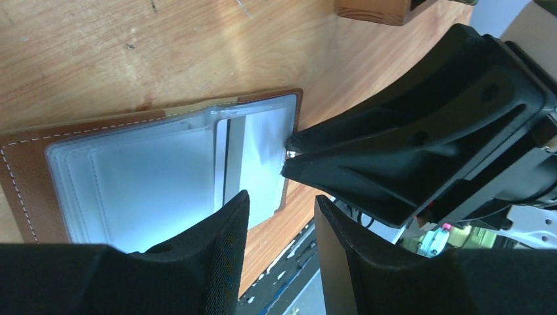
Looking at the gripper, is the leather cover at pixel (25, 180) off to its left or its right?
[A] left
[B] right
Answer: A
